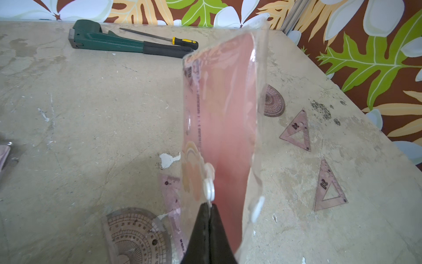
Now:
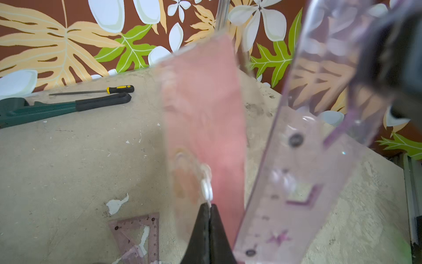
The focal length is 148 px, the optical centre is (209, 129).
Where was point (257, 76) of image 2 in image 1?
[326, 73]
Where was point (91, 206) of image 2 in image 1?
[146, 152]
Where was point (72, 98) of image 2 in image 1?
[140, 37]
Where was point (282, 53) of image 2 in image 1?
[376, 54]
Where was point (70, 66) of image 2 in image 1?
[142, 4]
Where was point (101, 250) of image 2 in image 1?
[150, 199]
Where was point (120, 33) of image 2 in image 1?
out of view
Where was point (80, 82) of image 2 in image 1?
[146, 24]
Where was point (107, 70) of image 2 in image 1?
[173, 19]
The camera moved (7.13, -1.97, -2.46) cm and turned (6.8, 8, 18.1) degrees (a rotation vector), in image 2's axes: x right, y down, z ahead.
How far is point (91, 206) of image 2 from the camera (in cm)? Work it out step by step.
Same point in image 1: (146, 152)
Lens distortion: small, but non-square pixels can throw off triangulation
Depth ~ 21.3 cm
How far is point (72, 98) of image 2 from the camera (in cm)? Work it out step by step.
Same point in image 1: (140, 37)
Lens distortion: small, but non-square pixels can throw off triangulation
Depth ~ 34.2 cm
